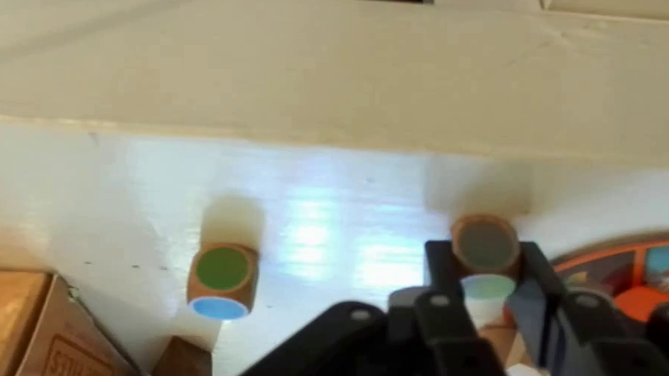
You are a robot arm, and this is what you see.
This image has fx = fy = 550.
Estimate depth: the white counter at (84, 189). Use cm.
16.4 cm
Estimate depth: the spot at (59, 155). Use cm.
15.2 cm
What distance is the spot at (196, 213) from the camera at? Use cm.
16.9 cm
